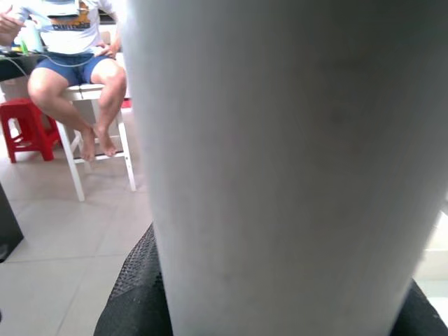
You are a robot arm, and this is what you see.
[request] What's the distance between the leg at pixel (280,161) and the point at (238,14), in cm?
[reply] Approximately 2.4 cm.
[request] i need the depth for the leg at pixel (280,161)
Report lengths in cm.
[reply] Around 4.9 cm.
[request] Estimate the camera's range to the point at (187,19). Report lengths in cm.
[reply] Around 4.3 cm.
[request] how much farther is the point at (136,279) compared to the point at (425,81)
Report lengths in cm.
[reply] Depth difference is 2.1 cm.
